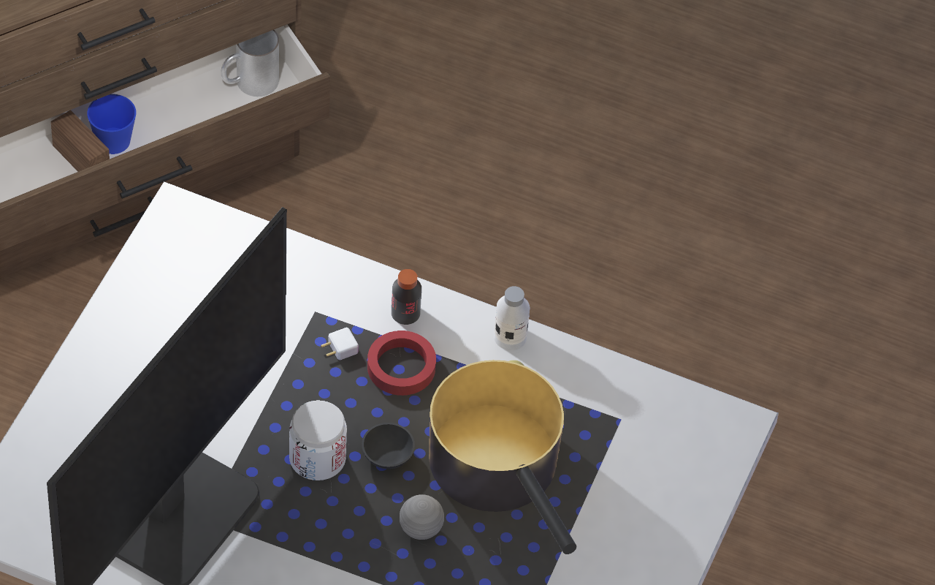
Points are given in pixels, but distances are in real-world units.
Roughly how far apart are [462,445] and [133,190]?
3.780 ft

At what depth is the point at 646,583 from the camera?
200.90 inches

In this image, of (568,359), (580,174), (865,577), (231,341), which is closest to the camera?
(231,341)

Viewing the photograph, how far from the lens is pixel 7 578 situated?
19.825 feet

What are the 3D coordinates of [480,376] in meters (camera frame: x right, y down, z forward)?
(0.019, 0.126, 5.212)

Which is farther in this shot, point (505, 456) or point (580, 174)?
point (580, 174)

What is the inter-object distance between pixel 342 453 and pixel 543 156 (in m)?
1.618

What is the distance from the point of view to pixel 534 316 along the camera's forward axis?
6434mm

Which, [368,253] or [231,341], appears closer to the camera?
[231,341]

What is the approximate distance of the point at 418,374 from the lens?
5279 millimetres

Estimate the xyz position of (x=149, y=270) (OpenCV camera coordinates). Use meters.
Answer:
(-0.498, -0.034, 5.401)

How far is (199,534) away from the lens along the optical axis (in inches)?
200.99

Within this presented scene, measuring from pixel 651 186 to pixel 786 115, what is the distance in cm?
32.9

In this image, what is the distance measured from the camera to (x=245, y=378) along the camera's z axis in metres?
5.101

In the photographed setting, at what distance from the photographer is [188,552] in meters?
5.085

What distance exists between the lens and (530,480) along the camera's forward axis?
16.596ft

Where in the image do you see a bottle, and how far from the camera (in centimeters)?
[511,319], 528.0 centimeters

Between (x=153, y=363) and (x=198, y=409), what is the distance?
24.9cm
